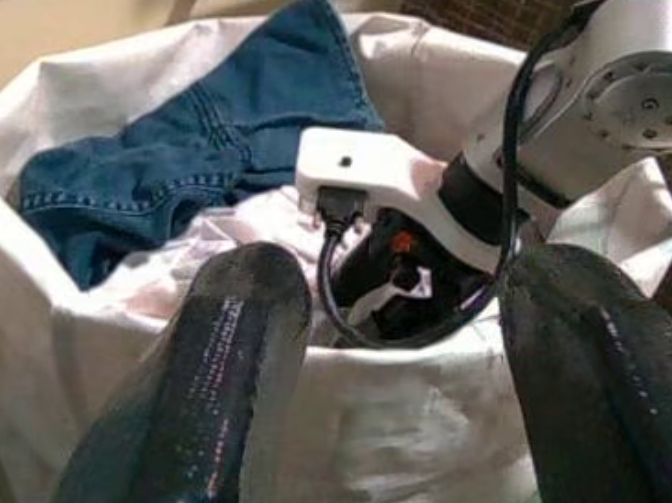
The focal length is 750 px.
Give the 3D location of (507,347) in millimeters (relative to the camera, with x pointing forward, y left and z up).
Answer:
(102, -23, -13)

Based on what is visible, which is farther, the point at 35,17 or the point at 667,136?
the point at 35,17

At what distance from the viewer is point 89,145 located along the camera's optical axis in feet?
1.396

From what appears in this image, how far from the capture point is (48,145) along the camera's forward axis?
0.407 metres

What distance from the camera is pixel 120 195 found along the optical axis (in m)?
0.396

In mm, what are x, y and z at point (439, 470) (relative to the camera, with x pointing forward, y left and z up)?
(315, -43, -91)

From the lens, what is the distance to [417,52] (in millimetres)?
503

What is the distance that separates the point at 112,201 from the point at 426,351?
19.3 centimetres

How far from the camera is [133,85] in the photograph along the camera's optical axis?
1.474 ft

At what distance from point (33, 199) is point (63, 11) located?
175 millimetres

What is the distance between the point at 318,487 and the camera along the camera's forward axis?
29.6cm

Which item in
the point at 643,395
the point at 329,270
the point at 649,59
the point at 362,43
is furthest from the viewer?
the point at 362,43

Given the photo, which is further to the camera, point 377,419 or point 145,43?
point 145,43

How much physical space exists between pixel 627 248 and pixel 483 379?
0.447ft

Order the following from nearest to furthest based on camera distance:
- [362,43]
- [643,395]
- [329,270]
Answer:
1. [643,395]
2. [329,270]
3. [362,43]

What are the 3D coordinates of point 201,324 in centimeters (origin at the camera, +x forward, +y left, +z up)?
(7.5, 1.3, -0.7)

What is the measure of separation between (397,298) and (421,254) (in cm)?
2.8

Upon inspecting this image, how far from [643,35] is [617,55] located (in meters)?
0.010

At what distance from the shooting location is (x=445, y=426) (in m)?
0.304

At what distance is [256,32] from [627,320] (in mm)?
460

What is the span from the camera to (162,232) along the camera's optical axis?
1.278ft

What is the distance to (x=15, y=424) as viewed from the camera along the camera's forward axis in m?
0.309
